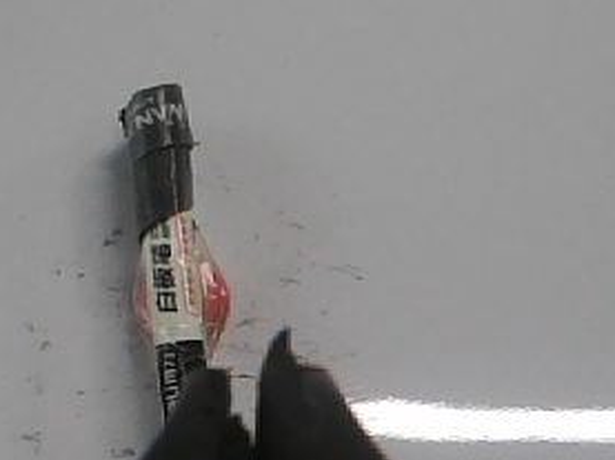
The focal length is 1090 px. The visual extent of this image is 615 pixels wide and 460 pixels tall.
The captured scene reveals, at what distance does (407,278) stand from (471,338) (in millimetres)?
28

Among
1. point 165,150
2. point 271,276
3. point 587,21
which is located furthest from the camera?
point 587,21

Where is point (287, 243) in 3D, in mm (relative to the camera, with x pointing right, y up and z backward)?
(-7, -4, -352)

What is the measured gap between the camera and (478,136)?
0.364 meters

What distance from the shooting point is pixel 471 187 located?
1.181 ft

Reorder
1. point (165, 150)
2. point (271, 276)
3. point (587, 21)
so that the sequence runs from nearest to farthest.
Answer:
point (165, 150) → point (271, 276) → point (587, 21)

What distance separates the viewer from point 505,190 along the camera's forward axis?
0.360 metres

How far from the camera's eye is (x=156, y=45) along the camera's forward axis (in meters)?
0.363

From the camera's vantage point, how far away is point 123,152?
1.162ft

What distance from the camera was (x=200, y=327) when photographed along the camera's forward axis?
1.052 ft

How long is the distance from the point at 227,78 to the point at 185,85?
14 millimetres

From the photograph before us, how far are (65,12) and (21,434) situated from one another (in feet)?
0.457

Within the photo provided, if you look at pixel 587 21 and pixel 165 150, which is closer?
pixel 165 150

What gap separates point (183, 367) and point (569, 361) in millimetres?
124

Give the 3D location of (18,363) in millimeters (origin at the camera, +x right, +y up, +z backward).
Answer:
(-90, -41, -338)

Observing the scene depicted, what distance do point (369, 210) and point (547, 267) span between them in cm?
6.0

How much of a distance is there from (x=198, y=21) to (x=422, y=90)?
7.9cm

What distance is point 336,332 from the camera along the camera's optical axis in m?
0.347

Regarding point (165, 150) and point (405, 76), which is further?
point (405, 76)

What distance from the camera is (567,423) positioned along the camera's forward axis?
0.345 m

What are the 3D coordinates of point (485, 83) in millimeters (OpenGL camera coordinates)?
(60, 49, -368)

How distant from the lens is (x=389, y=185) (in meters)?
0.358
